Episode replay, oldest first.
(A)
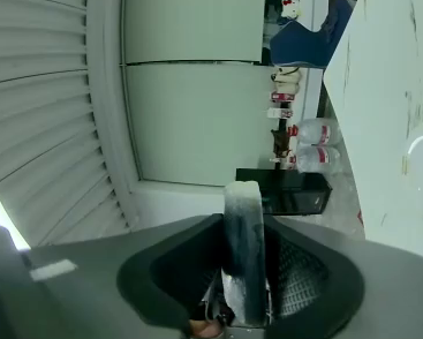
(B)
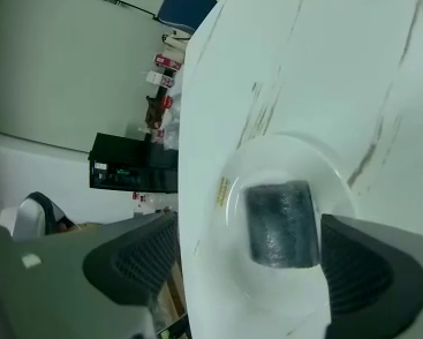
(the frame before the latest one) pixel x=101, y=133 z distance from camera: 241 cm
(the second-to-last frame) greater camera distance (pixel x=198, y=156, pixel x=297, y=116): pixel x=198, y=156
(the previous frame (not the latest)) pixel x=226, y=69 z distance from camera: 197 cm
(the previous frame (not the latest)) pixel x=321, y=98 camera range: 174 cm
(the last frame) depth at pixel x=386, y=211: 7 cm
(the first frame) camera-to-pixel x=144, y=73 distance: 217 cm
